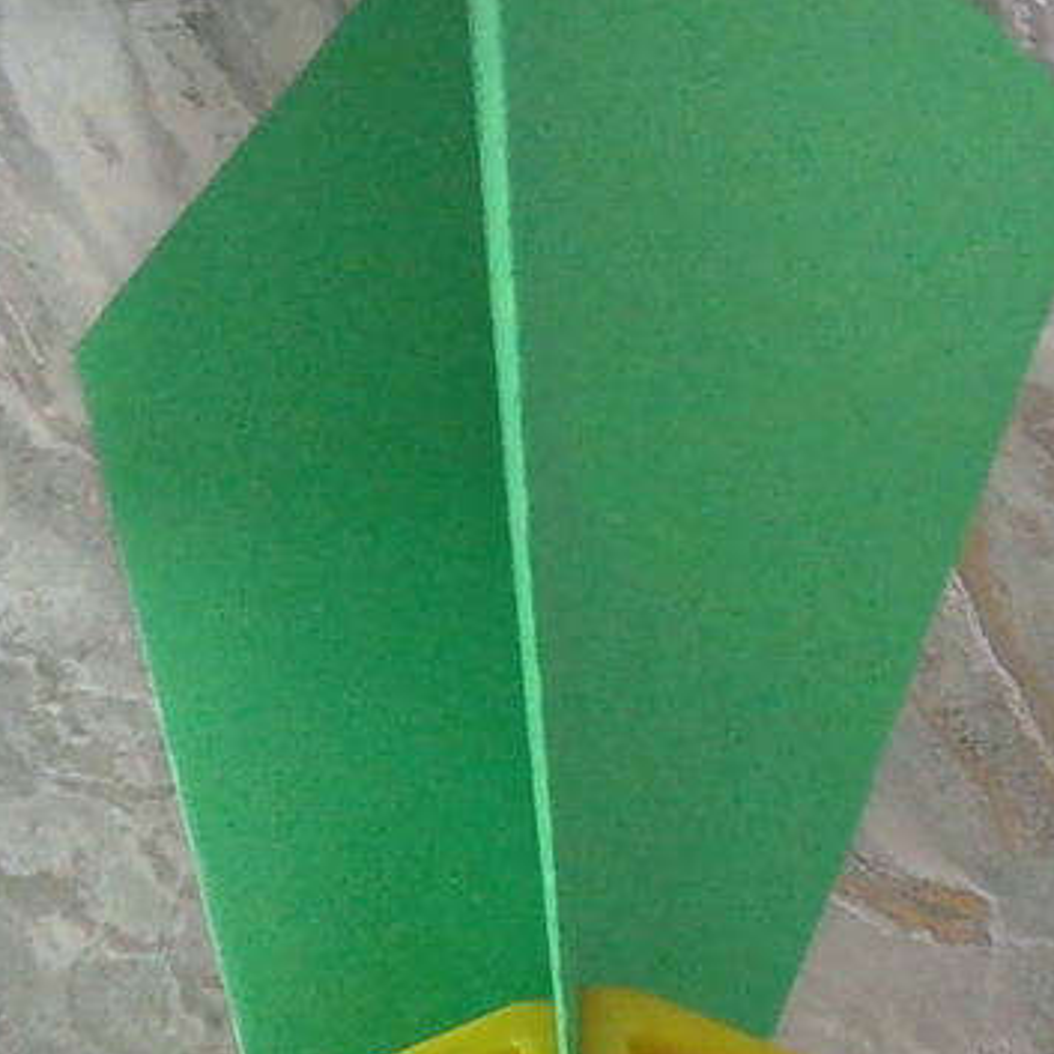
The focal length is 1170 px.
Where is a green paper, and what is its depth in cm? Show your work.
Location: (553, 401)
Edge pixels: (100, 323), (921, 633)
Size in the image = sqrt((921 - 100)^2 + (633 - 323)^2) = 878 px
Real size ≈ 9.6 cm
Distance = focal length * real size / size in the image = 1170 * 9.6 / 878 = 12.8 cm
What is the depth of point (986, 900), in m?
0.119
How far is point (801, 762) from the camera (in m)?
0.120
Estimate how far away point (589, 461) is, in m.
0.123
